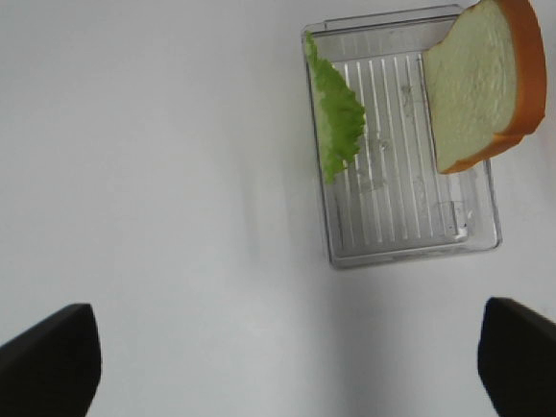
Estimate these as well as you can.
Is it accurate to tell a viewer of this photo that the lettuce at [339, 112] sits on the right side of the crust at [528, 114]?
no
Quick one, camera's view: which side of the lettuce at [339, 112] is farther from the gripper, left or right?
right
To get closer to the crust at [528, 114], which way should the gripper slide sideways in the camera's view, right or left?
right
